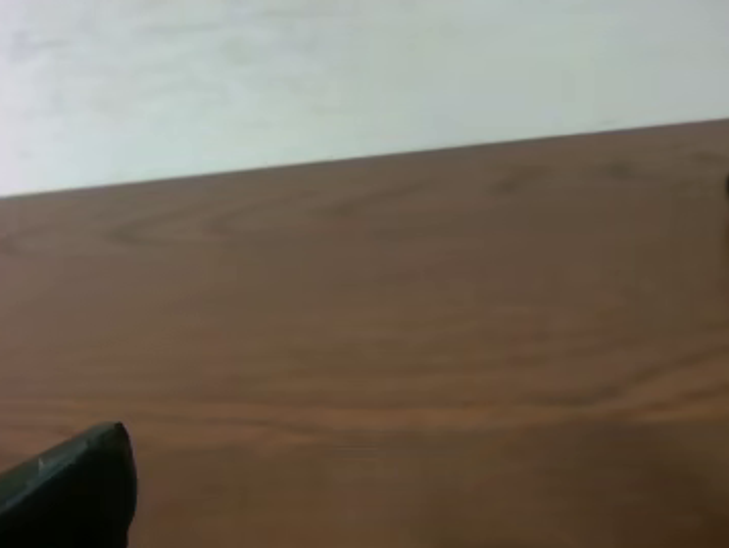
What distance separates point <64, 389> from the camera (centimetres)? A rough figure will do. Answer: It's about 43 centimetres away.
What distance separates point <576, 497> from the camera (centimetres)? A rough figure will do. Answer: It's about 28 centimetres away.
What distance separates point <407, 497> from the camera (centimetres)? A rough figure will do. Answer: It's about 30 centimetres away.
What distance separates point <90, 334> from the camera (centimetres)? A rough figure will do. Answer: It's about 48 centimetres away.
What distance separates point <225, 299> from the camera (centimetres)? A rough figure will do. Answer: It's about 48 centimetres away.
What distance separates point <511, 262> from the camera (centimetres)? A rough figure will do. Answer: It's about 44 centimetres away.
